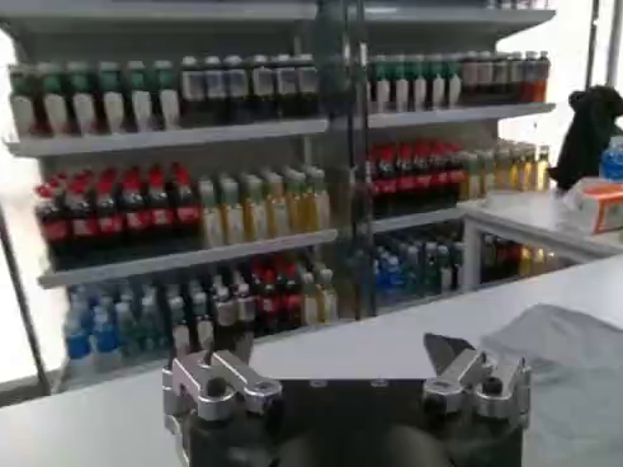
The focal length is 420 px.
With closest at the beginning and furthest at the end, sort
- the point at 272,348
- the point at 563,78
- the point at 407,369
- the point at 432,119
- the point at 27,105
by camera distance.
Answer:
the point at 407,369 → the point at 272,348 → the point at 27,105 → the point at 432,119 → the point at 563,78

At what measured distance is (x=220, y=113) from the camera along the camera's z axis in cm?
128.5

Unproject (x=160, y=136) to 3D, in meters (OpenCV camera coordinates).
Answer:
(-0.427, -0.275, 1.193)

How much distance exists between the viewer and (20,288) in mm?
1060

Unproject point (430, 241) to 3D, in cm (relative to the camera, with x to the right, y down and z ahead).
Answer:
(47.5, 3.3, 166.0)

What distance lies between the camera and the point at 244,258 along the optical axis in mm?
1531

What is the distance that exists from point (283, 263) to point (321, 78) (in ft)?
2.060

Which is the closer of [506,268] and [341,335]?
[341,335]

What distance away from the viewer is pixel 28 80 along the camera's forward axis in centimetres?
109.7

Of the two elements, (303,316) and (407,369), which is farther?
(303,316)

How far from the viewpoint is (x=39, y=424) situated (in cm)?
46.4

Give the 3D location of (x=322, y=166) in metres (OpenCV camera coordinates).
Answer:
(0.040, -0.226, 1.430)

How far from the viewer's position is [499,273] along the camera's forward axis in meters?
1.697

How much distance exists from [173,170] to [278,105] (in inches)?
15.79

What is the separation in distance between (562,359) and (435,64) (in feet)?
4.010

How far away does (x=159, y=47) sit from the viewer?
4.656 feet

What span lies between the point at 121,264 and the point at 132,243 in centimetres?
7.6

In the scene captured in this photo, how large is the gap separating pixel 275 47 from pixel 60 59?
0.722 meters

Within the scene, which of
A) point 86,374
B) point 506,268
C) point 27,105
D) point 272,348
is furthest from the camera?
point 506,268

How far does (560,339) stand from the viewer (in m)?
0.555

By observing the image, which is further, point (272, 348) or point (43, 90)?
point (43, 90)

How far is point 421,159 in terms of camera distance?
1.506 meters

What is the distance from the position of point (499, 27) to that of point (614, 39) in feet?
4.290
